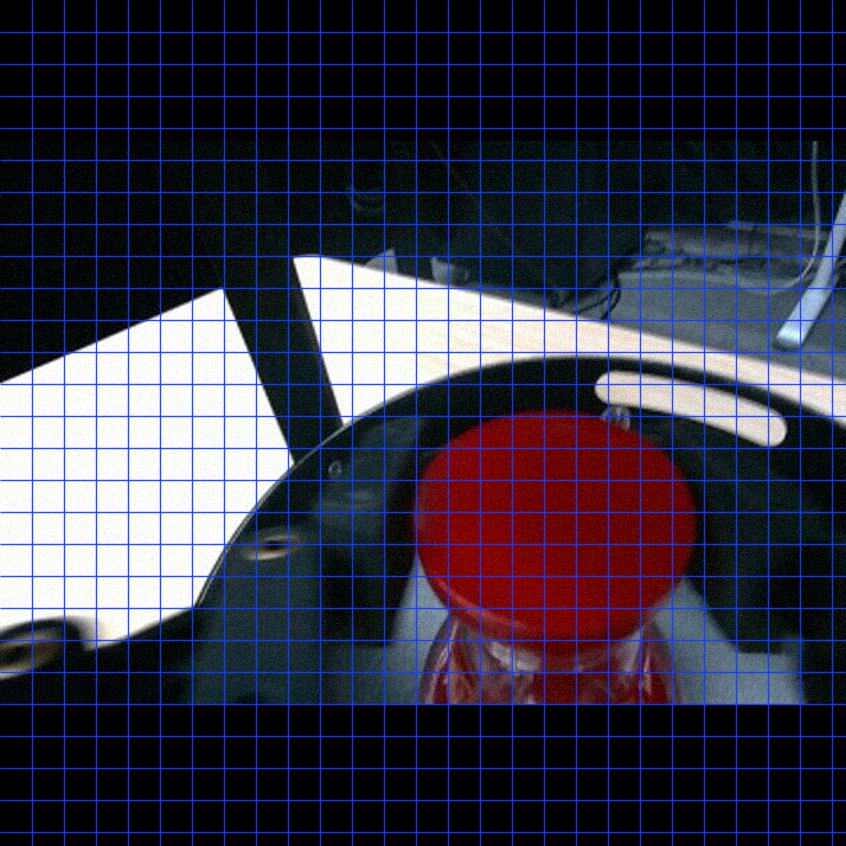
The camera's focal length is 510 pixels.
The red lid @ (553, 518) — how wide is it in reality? Something like 3.9 centimeters.
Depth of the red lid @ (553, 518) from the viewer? The depth is 7.3 centimeters.
